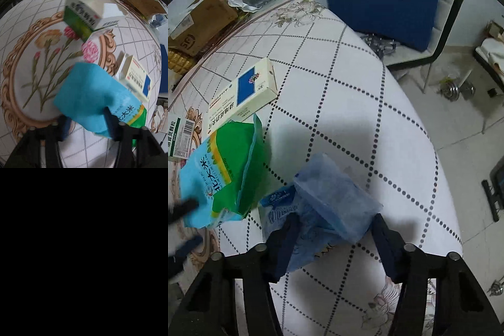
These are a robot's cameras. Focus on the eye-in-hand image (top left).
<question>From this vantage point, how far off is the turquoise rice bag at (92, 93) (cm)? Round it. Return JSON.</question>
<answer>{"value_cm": 11}</answer>
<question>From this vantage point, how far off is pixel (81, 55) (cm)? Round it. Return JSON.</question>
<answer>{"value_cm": 16}</answer>
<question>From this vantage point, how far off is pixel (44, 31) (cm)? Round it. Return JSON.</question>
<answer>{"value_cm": 13}</answer>
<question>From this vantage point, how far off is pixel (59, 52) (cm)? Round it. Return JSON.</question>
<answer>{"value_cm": 14}</answer>
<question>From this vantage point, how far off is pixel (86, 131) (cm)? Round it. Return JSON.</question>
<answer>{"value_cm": 15}</answer>
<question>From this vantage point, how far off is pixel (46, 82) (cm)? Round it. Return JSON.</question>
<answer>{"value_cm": 13}</answer>
